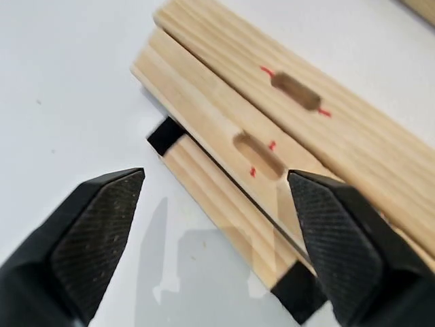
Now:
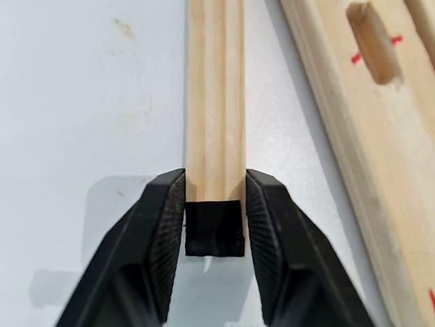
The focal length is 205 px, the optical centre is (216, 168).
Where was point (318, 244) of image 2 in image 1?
on the gripper
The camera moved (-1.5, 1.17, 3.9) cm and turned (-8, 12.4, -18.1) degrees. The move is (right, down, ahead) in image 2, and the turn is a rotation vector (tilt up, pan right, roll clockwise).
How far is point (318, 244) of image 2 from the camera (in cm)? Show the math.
In image 1: it moves with the camera, so can't triangulate
Estimated depth ≈ 5.8 cm
